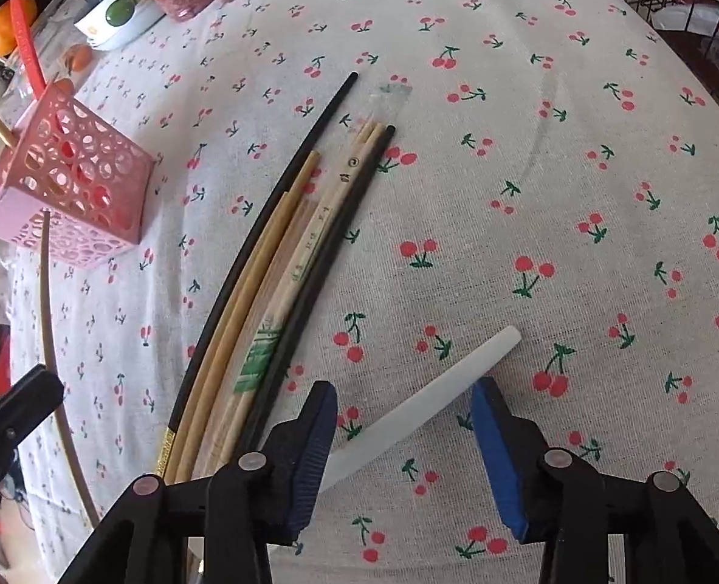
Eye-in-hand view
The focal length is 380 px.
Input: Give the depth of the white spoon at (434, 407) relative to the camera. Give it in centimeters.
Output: About 12.3 cm.
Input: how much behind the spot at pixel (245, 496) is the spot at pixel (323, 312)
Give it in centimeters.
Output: About 7.9 cm.
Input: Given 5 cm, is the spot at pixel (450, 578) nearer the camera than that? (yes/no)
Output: No.
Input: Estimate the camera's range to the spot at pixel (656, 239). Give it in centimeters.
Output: About 10.6 cm.
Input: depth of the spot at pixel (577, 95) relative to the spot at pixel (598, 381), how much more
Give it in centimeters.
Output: About 2.6 cm.
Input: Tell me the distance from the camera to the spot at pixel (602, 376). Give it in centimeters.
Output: About 10.3 cm.
